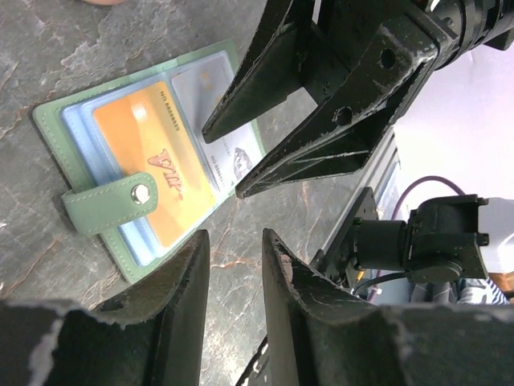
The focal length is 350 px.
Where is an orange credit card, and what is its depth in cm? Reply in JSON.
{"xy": [140, 124], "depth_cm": 19.5}
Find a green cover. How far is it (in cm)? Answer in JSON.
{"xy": [50, 124], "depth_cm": 16.2}
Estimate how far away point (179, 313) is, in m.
0.073
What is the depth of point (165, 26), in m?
0.224
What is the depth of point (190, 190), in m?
0.223
